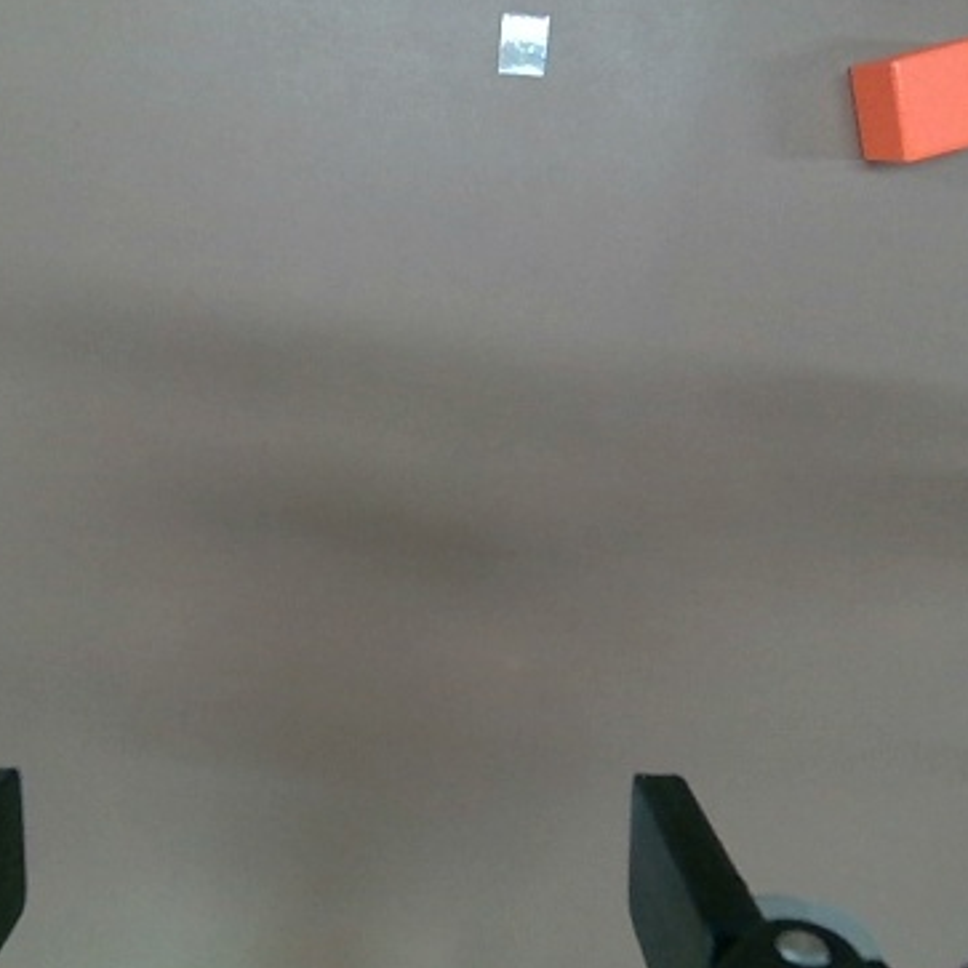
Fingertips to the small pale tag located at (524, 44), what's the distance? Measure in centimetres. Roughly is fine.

About 45 centimetres

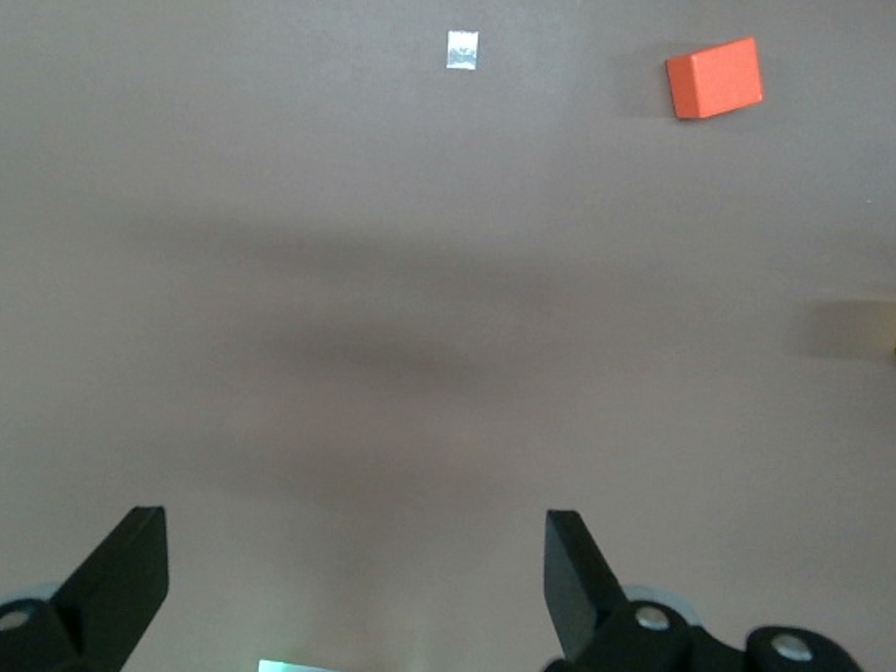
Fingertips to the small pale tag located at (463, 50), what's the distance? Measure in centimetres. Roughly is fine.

About 45 centimetres

